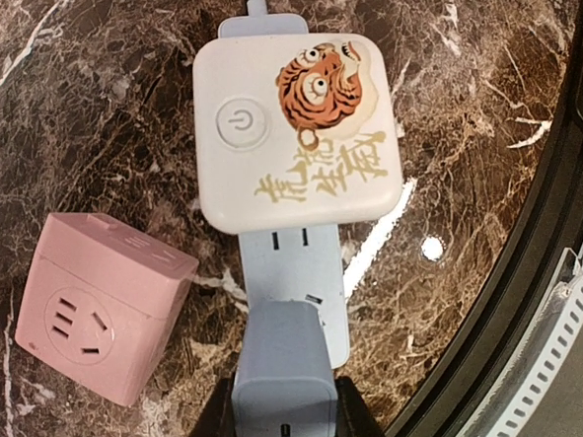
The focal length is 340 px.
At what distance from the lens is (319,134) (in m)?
0.087

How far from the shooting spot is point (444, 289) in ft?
0.606

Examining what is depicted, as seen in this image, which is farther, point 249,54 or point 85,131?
point 85,131

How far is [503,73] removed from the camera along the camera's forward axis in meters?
0.190

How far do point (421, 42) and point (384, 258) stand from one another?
0.445 ft

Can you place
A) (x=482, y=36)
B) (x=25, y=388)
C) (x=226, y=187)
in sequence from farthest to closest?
(x=482, y=36) → (x=25, y=388) → (x=226, y=187)

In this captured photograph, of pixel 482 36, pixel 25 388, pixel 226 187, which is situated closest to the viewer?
pixel 226 187

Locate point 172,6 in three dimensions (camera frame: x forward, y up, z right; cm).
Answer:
(16.4, 12.5, -7.0)

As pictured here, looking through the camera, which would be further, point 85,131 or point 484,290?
point 484,290

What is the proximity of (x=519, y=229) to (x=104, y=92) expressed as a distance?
10.65 inches

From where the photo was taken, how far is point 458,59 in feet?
0.609

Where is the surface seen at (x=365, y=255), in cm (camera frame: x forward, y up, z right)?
(17.9, -2.0, 4.0)

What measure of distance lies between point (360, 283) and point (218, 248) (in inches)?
3.05

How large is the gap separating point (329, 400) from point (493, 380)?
0.614ft

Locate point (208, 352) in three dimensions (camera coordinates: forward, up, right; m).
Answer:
(0.169, -0.072, -0.044)

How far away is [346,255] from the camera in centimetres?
17.7

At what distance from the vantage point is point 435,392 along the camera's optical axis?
0.185m

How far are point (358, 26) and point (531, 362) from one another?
26.2 cm

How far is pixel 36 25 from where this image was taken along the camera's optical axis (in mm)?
152

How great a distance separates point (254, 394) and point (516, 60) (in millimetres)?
263

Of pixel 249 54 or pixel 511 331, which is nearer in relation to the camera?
pixel 249 54

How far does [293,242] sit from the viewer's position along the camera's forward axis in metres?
0.146

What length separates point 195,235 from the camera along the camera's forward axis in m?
0.168
